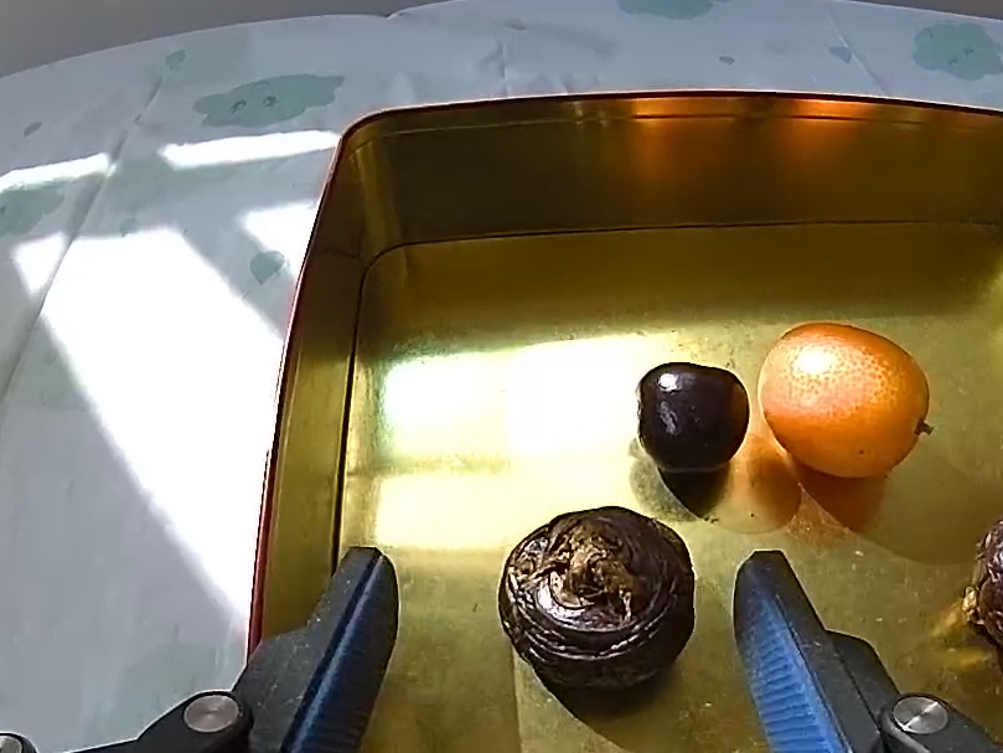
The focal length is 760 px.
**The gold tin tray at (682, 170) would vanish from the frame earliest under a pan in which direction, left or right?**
left

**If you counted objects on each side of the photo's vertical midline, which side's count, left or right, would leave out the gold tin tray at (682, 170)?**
left

